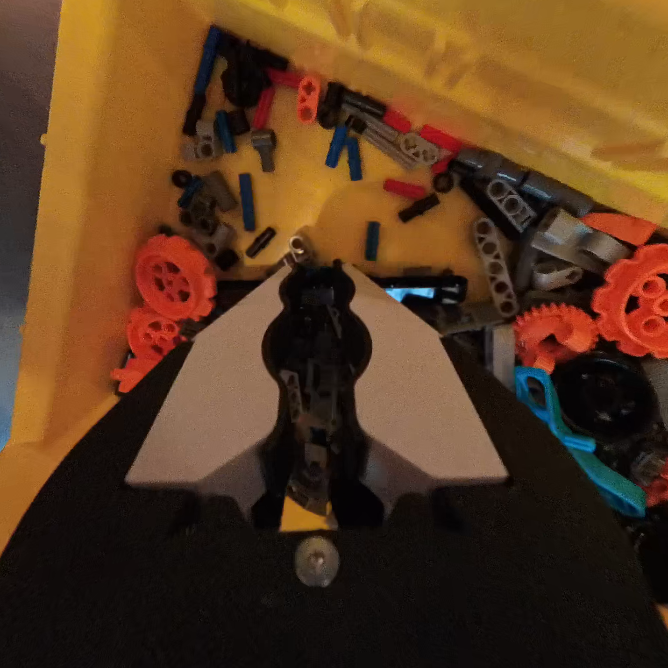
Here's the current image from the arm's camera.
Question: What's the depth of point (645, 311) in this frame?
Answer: ~0.130 meters.

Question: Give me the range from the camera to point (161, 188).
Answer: ~0.150 meters.

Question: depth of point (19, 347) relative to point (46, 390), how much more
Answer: ~0.056 meters.

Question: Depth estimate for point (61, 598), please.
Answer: ~0.053 meters.

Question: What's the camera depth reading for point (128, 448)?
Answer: ~0.071 meters.

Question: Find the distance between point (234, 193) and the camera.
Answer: ~0.154 meters.

